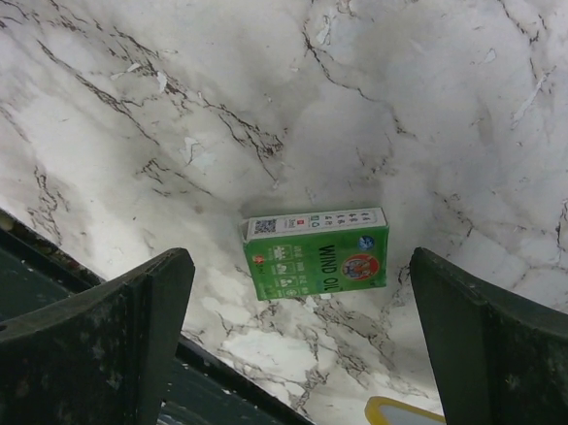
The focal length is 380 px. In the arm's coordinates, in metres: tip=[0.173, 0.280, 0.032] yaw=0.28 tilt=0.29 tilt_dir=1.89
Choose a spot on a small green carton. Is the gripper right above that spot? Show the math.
Small green carton: pixel (303, 254)
Going straight down, the gripper lands at: (298, 256)
Error right in the picture ≈ 0.002 m
Error up in the picture ≈ 0.002 m
Picture right, in the arm's axes = (cos(yaw), sin(yaw)) = (cos(0.28), sin(0.28)) = (0.961, 0.276)
Picture up, in the arm's axes = (-sin(yaw), cos(yaw)) = (-0.276, 0.961)
Move = error right × picture right + error up × picture up = 0.002 × (0.961, 0.276) + 0.002 × (-0.276, 0.961) = (0.001, 0.002) m
Target = tip + move = (0.173, 0.280) + (0.001, 0.002) = (0.174, 0.282) m
Length of the move = √(0.001² + 0.002²) = 0.002 m
Lined up (within 0.02 m)? 0.002 < 0.02, so yes
